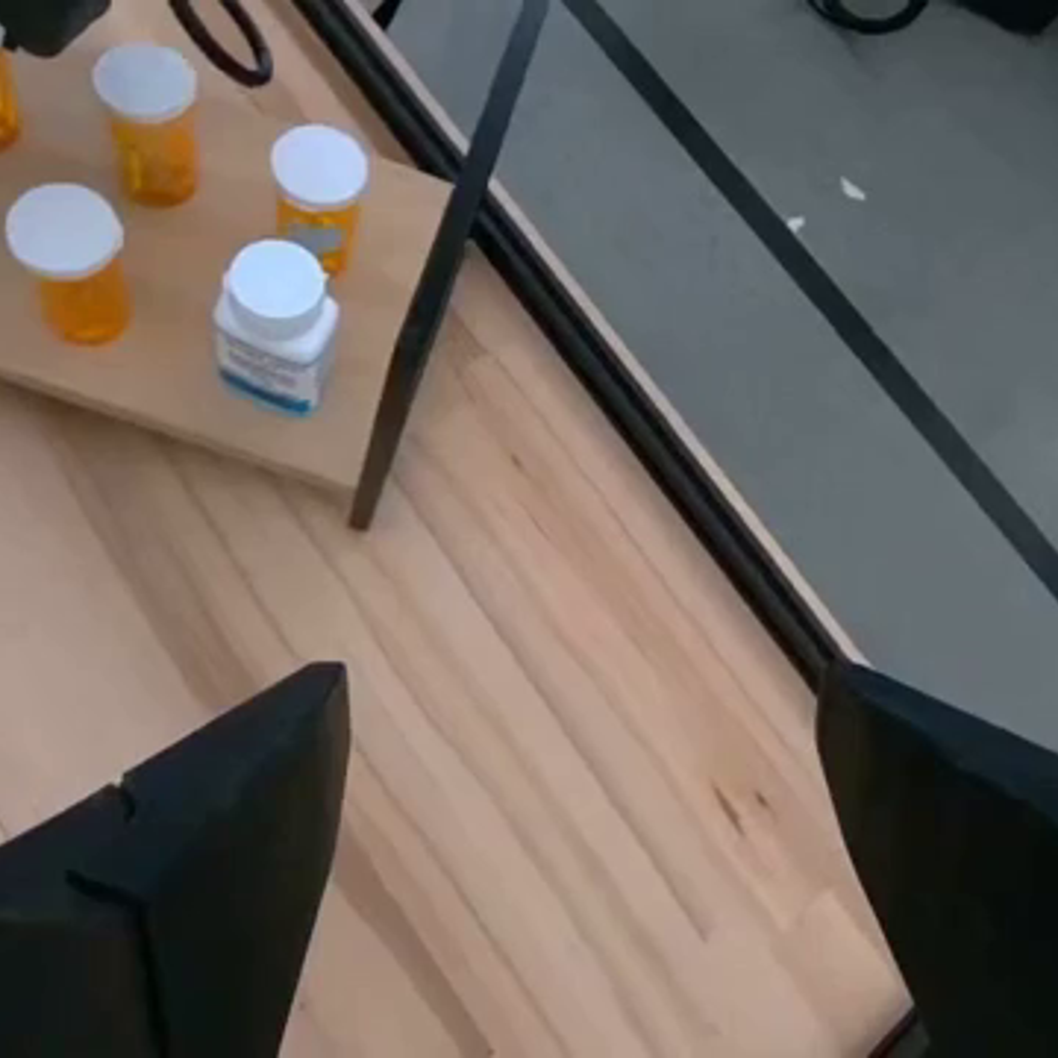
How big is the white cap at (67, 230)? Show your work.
Real span: about 4.6 cm
Edges: (7, 230), (121, 230)
Span in the image = 121 - 7 = 114 px
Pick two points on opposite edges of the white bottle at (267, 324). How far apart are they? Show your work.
Real span: about 5.1 cm
Edges: (214, 316), (333, 334)
Span in the image = sqrt((333 - 214)^2 + (334 - 316)^2) = 120 px
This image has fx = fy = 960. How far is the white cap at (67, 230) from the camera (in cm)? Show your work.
Depth = focal length * real span / span in the image = 960 * 4.6 / 114 = 38.7 cm
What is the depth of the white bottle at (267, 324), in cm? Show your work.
Depth = focal length * real span / span in the image = 960 * 5.1 / 120 = 40.8 cm
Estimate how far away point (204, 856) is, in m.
0.067
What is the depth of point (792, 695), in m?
0.527
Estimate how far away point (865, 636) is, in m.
1.548
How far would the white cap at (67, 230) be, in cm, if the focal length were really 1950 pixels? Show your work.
Depth = focal length * real span / span in the image = 1950 * 4.6 / 114 = 78.7 cm
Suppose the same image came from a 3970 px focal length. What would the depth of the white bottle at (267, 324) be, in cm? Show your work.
Depth = focal length * real span / span in the image = 3970 * 5.1 / 120 = 168.7 cm
